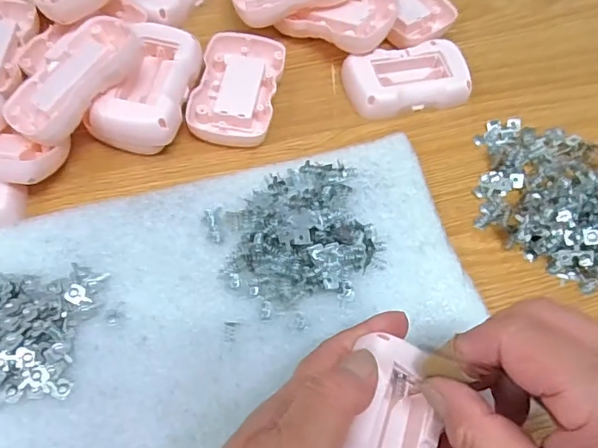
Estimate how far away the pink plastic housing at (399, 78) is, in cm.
36.1
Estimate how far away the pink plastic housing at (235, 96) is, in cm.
35.0
